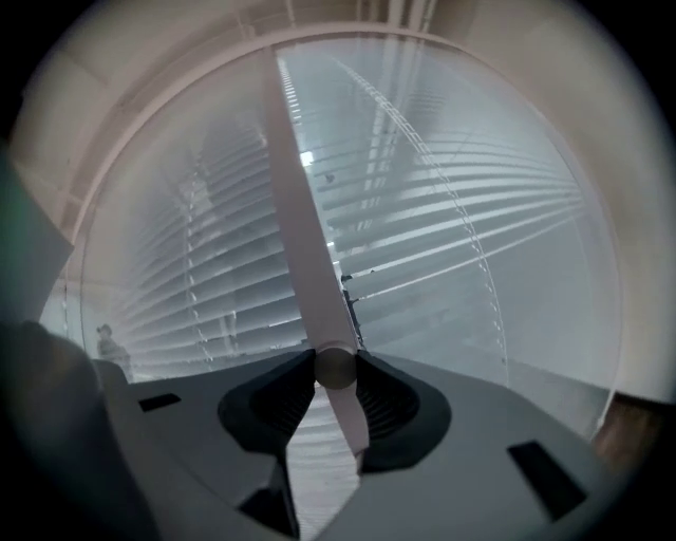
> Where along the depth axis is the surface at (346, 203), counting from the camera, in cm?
about 13.9 centimetres
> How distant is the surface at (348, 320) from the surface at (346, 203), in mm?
about 102 millimetres
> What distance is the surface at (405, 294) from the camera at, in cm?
about 12.7 centimetres
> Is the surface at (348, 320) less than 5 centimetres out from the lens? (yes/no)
no
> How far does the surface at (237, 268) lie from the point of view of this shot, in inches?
about 5.4 inches
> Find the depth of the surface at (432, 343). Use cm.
about 11.8 centimetres
